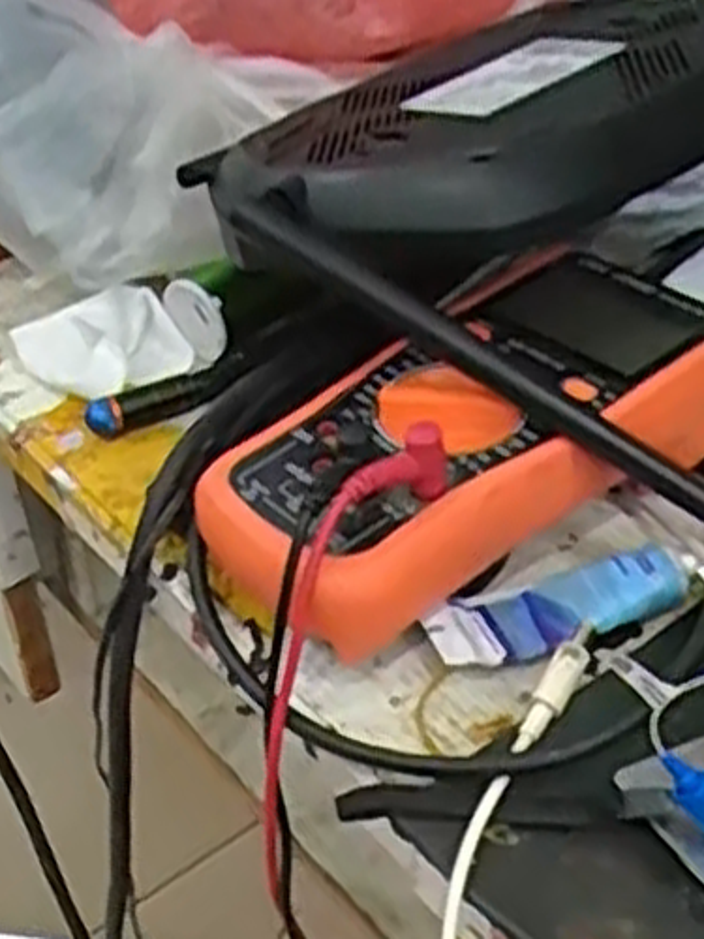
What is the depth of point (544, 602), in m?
0.386
